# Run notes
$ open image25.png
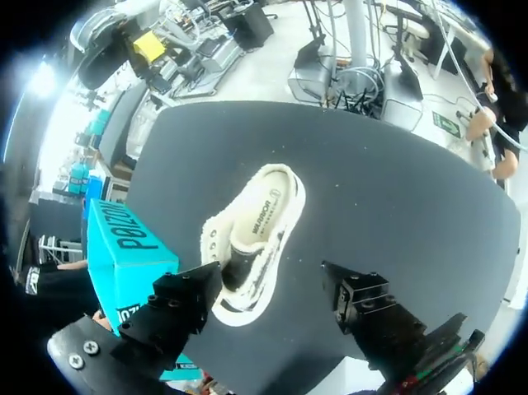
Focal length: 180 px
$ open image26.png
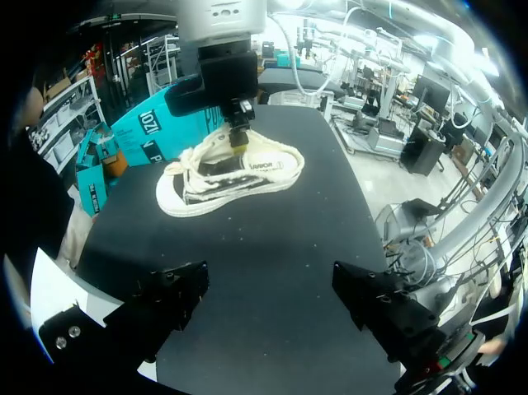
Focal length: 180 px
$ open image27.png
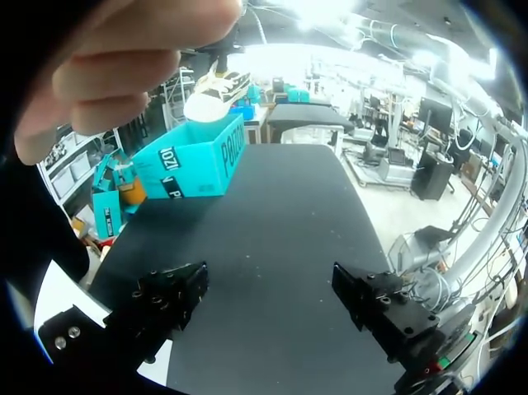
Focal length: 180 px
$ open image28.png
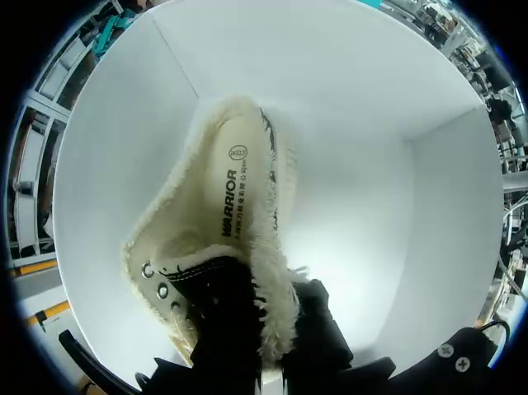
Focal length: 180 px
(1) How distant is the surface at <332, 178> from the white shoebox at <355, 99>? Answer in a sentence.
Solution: The surface at <332, 178> lies at a distance from the white shoebox at <355, 99> of about 91 millimeters.
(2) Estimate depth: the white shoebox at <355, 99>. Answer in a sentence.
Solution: The camera sees the white shoebox at <355, 99> at a depth of 141 millimeters.
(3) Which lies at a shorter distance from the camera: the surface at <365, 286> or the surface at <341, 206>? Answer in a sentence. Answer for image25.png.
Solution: In the depth comparison of the surface at <365, 286> and the surface at <341, 206>, the closer one is the surface at <365, 286>.
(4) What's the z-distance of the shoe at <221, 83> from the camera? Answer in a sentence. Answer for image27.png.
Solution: The z-distance from the camera to the shoe at <221, 83> is 323 millimeters.
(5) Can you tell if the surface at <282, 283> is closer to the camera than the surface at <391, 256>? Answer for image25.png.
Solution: nope
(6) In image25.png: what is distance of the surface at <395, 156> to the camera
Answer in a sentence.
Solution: From the look of it, the surface at <395, 156> is 224 millimeters from the camera.
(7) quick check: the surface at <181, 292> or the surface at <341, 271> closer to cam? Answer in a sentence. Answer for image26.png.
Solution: Comparing how far the surface at <181, 292> and the surface at <341, 271> are from the camera, the nearer is the surface at <181, 292>.
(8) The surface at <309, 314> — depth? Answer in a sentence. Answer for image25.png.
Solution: The surface at <309, 314> sits 219 millimeters from the camera.
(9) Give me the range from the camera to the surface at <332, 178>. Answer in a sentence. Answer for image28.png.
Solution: From where the picture was taken, the surface at <332, 178> is about 169 millimeters away.
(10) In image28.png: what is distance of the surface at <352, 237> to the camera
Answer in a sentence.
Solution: The surface at <352, 237> lies at roughly 169 millimeters from the camera.
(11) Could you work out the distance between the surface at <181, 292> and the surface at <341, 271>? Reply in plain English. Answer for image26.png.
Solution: Straight-line distance, the surface at <181, 292> to the surface at <341, 271>: 90 millimeters.
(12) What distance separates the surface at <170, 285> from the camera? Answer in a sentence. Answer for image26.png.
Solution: Measured from the camera, the surface at <170, 285> is 66 millimeters away.
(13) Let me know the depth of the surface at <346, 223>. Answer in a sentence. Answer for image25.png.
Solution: In camera coordinates, the surface at <346, 223> has a depth of 238 millimeters.
